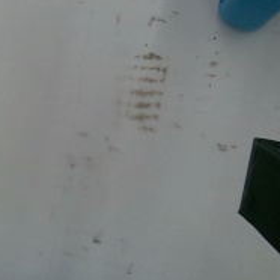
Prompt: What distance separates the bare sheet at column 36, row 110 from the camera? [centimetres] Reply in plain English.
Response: Measured from the camera, the bare sheet at column 36, row 110 is 30.7 cm away.

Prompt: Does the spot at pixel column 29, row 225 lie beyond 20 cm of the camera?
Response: Yes

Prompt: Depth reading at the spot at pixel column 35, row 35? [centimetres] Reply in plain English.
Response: The spot at pixel column 35, row 35 lies at roughly 30.5 cm from the camera.

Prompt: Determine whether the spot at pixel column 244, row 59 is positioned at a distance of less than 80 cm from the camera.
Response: Yes

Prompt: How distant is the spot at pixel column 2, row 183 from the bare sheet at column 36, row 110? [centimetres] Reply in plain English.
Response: Going straight from the bare sheet at column 36, row 110 to the spot at pixel column 2, row 183 covers 8.1 cm.

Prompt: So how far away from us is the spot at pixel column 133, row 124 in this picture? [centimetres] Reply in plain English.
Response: From the lens, the spot at pixel column 133, row 124 is about 31.0 cm away.

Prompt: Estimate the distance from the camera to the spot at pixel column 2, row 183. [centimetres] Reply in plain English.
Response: The distance between the lens and the spot at pixel column 2, row 183 is 30.8 cm.

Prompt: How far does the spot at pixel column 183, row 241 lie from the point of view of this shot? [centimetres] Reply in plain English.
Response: The camera depth at the spot at pixel column 183, row 241 is 31.5 cm.

